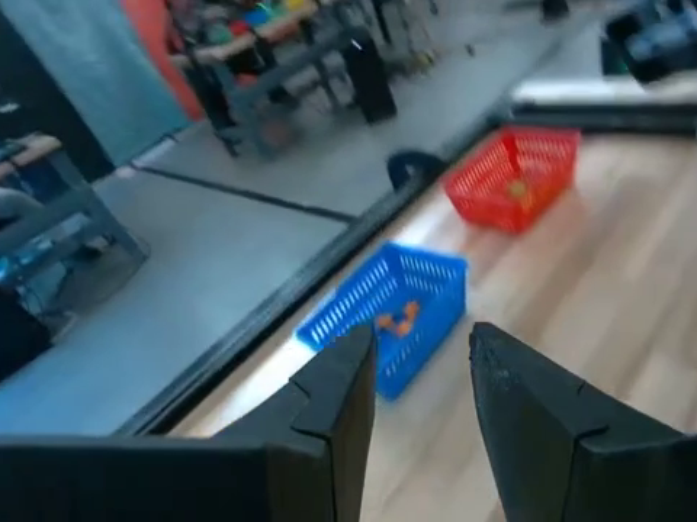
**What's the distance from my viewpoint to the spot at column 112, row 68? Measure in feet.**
Around 14.7 ft.

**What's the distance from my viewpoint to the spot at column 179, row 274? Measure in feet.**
Around 9.0 ft.

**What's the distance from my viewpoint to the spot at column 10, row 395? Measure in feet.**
Around 7.8 ft.

